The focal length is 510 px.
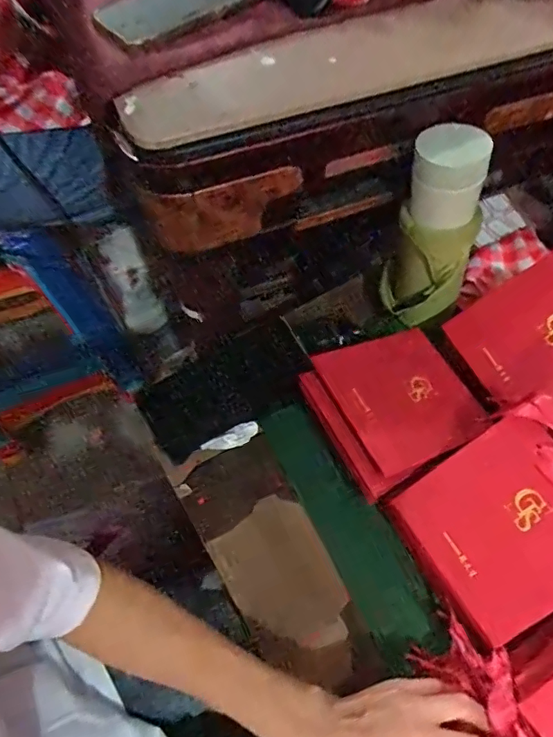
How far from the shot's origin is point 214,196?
0.47 meters

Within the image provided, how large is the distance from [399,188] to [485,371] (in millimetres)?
207

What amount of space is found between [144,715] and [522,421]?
1.462 ft

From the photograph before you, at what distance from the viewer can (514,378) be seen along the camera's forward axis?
1.594 feet

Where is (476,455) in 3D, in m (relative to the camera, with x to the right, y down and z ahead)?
(0.171, 0.074, 0.420)

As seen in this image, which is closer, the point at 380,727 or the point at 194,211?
the point at 380,727

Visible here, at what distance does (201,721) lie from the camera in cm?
48.4

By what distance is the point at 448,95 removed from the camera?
0.46 metres

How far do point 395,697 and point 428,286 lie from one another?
39.2 centimetres

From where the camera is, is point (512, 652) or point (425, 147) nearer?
point (512, 652)

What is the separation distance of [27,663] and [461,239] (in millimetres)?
570

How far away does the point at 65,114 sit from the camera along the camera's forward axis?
0.71 m

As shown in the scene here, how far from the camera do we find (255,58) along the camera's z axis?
46.9cm

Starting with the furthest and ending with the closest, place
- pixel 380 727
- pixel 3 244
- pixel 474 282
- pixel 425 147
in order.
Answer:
1. pixel 3 244
2. pixel 474 282
3. pixel 425 147
4. pixel 380 727

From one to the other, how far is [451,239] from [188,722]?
0.54 meters

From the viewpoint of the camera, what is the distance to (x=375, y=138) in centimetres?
47.0

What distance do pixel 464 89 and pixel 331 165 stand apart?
5.35 inches

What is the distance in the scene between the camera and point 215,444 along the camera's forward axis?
0.54m

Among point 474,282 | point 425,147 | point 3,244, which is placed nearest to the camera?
point 425,147

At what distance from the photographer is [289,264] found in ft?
1.89

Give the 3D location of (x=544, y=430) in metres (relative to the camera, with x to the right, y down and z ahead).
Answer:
(0.220, 0.051, 0.402)

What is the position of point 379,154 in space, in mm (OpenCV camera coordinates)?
(98, -199, 487)

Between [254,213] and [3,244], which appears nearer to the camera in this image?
[254,213]
